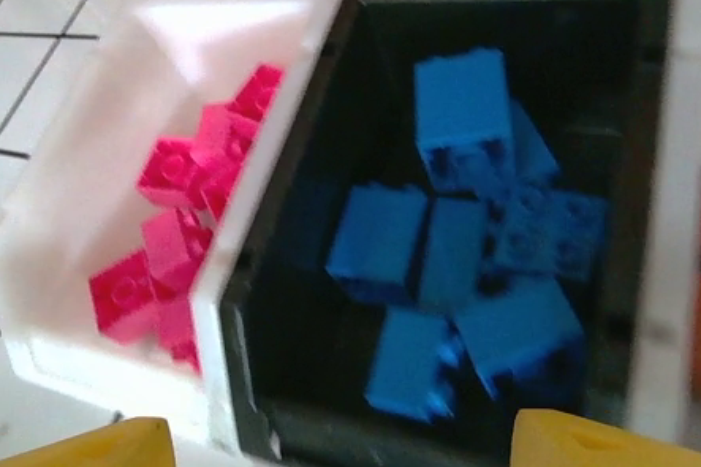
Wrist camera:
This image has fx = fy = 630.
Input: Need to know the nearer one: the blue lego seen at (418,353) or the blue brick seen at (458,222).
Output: the blue lego
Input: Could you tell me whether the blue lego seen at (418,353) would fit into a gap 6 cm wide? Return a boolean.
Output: true
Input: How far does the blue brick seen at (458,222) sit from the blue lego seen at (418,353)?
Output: around 5.6 cm
